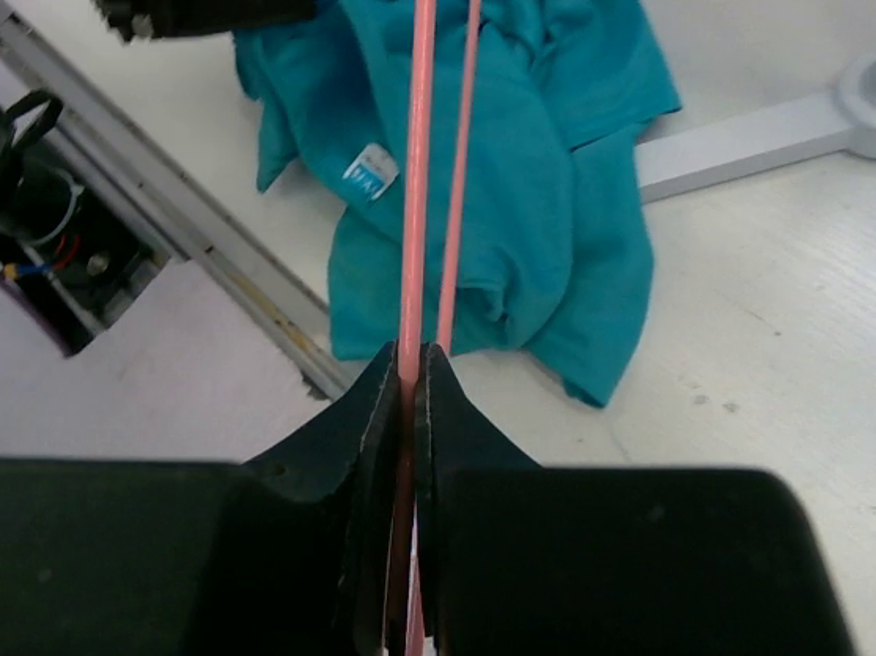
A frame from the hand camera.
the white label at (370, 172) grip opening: 26 mm.
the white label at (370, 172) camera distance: 379 mm.
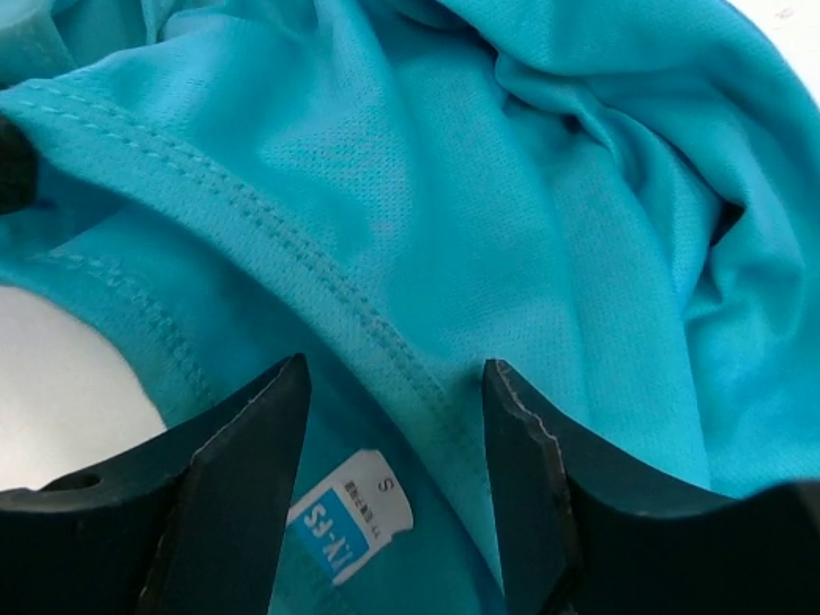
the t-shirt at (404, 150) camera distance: 163 mm.
